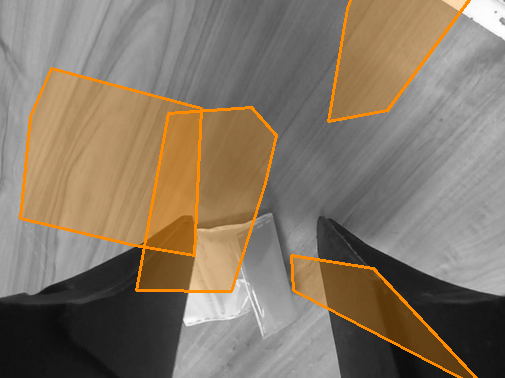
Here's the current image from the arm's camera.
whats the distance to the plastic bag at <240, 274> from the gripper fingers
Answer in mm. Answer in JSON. {"result_mm": 24}
